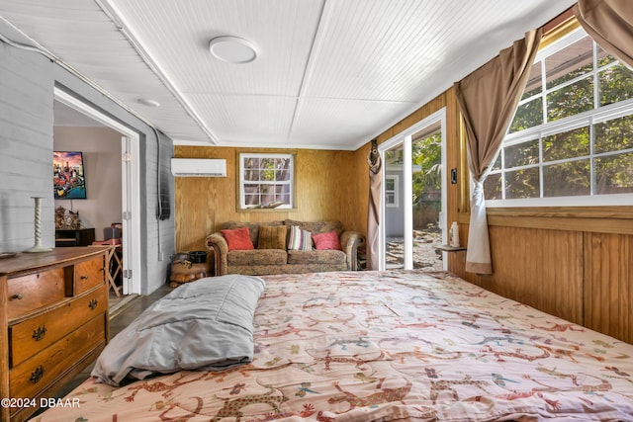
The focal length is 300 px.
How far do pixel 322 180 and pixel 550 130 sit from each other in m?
4.14

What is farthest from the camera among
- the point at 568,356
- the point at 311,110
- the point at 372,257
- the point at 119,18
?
the point at 372,257

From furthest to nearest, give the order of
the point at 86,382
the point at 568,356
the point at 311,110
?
the point at 311,110 > the point at 568,356 > the point at 86,382

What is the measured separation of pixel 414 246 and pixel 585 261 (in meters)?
2.85

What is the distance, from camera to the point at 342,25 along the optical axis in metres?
1.98

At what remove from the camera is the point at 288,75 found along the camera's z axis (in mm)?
2713

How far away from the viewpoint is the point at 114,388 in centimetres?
89

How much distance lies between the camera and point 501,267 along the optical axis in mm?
2143

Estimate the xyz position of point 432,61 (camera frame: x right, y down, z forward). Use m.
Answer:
(0.96, -1.24, 2.45)

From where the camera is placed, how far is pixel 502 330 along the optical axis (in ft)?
4.33

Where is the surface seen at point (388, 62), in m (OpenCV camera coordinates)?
(0.60, -1.24, 2.47)

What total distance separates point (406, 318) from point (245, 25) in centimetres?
206

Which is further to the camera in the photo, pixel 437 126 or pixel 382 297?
pixel 437 126

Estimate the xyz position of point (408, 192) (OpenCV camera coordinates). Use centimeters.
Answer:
(120, -24, 383)

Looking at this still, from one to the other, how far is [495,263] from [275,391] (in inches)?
78.1

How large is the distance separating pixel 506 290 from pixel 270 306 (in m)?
1.67

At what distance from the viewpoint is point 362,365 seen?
1.01 m

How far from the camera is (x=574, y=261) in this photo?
5.34 feet

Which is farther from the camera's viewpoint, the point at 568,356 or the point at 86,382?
the point at 568,356

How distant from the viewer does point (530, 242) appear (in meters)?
1.90

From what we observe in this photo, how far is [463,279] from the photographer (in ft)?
8.28

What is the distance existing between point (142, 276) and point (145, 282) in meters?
0.09

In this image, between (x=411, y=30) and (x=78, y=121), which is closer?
(x=411, y=30)
